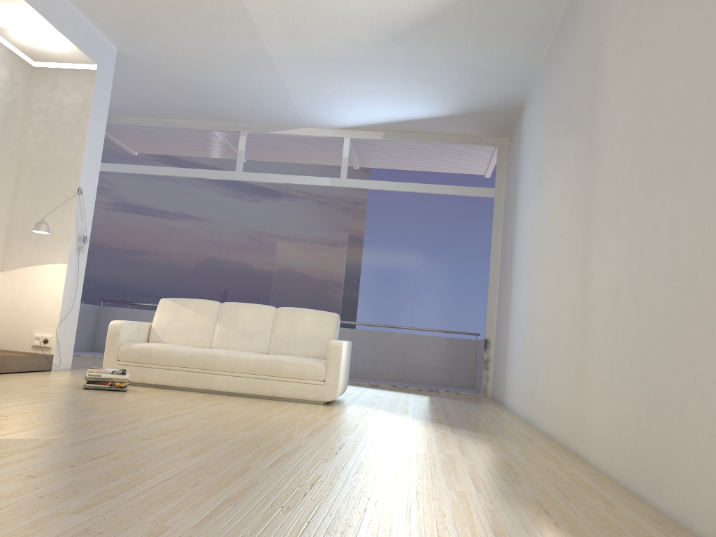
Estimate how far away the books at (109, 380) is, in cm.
508.9
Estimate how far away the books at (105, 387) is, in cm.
508.1
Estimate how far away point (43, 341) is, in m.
6.238
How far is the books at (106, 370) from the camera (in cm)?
509.5
